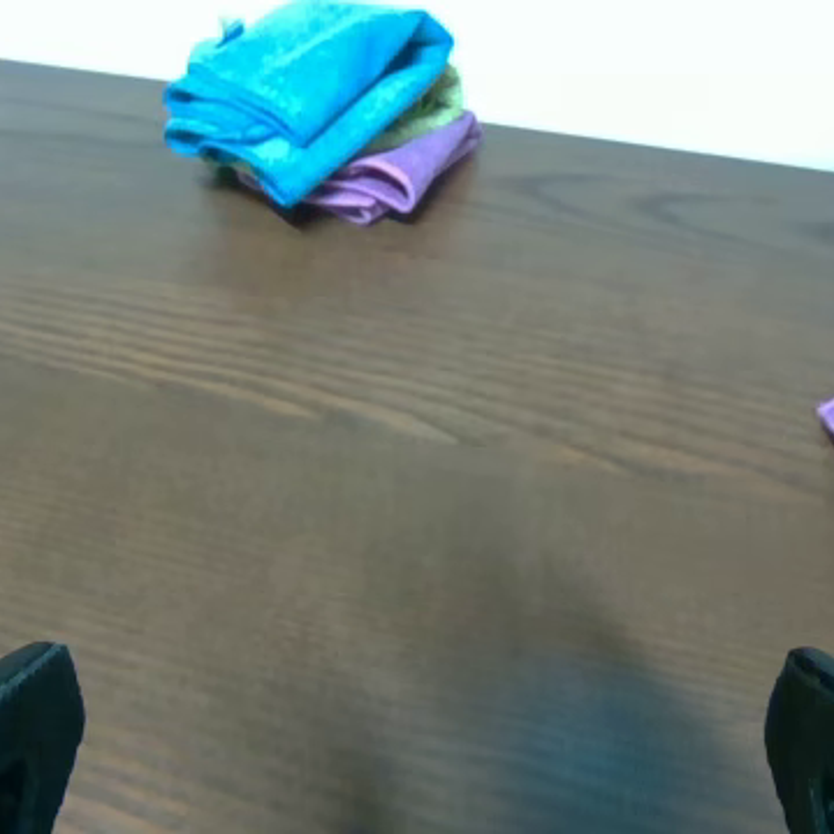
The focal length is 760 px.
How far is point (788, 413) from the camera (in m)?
0.354
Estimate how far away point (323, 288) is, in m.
0.408
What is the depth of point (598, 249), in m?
0.456
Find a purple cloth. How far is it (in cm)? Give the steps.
Position in the image: (383, 181)
Edge pixels: (388, 150), (412, 208)
Span in the image = sqrt((412 - 388)^2 + (208 - 150)^2) = 63 px
Physical span: about 3.5 cm
Distance from the camera = focal length * physical span / span in the image = 760 * 3.5 / 63 = 42.2 cm
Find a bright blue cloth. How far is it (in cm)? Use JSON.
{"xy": [290, 91], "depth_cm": 39.1}
